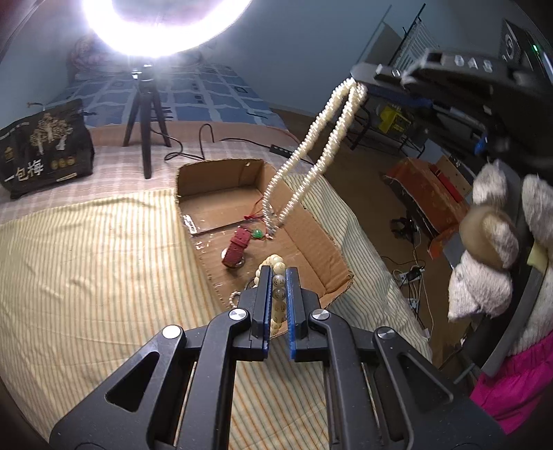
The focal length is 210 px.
### Which of the open cardboard box at (310, 221) or the point at (288, 178) is the shorter distance from the camera?
The open cardboard box at (310, 221)

### Need depth of the point at (108, 241) from the camera. (in centimeters)
23.1 centimeters

### distance camera the point at (328, 297)
(in centimeters)
27.8 centimeters

